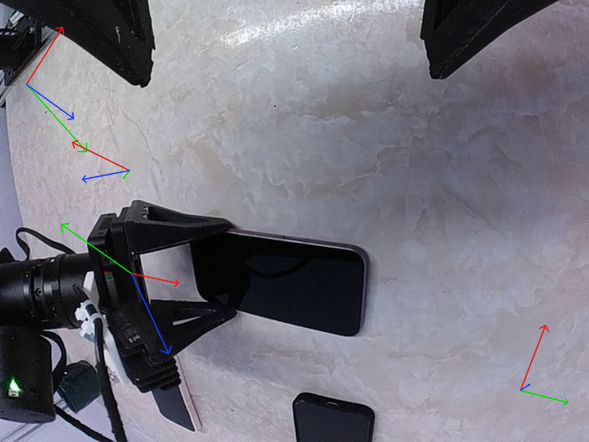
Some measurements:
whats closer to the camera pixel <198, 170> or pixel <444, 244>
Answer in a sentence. The nearer to the camera, of pixel <198, 170> and pixel <444, 244>, is pixel <444, 244>.
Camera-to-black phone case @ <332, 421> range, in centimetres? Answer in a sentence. From where the picture was taken, the black phone case @ <332, 421> is about 25.0cm away.
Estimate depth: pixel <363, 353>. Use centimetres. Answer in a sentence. Along the camera's viewing axis, pixel <363, 353> is 23.0cm out.
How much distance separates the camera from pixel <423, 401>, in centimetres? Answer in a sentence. In this image, the depth of pixel <423, 401> is roughly 21.8cm.
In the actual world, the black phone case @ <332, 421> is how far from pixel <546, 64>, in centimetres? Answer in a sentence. Between the black phone case @ <332, 421> and pixel <546, 64>, the distance is 31.1cm.
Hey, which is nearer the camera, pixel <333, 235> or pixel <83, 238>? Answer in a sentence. Of pixel <333, 235> and pixel <83, 238>, the shallower in depth is pixel <333, 235>.
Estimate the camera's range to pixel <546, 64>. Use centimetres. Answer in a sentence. Pixel <546, 64> lies at roughly 12.8cm from the camera.
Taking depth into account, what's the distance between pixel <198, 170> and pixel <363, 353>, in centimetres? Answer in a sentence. distance from pixel <198, 170> to pixel <363, 353> is roughly 19.2cm
